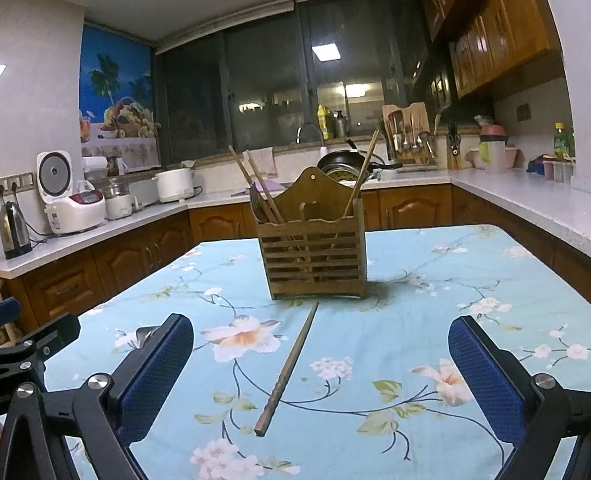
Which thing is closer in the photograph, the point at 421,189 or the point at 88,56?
the point at 421,189

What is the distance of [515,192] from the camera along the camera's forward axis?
27.95 inches

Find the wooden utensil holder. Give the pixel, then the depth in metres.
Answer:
(317,254), 0.421 metres

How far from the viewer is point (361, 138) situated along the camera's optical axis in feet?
6.012

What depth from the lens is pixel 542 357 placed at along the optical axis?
0.667ft

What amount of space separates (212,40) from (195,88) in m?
0.439

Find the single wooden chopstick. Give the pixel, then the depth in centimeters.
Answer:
(287, 371), 28.6 centimeters

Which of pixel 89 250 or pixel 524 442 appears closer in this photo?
pixel 524 442

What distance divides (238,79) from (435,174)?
165.5cm

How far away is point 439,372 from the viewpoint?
0.782 feet

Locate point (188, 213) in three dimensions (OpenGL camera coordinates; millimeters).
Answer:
(-627, 148, -1708)

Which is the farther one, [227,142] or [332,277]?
[227,142]

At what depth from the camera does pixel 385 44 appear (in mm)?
1788

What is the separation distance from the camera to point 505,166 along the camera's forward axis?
4.108ft

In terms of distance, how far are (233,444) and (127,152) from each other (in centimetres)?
237.5

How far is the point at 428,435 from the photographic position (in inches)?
6.84

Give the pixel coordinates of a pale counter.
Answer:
(537, 195)

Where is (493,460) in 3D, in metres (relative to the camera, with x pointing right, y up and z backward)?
(0.127, -0.150, -0.130)

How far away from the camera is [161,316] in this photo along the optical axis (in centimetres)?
43.6

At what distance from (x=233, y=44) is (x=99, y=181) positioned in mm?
1476
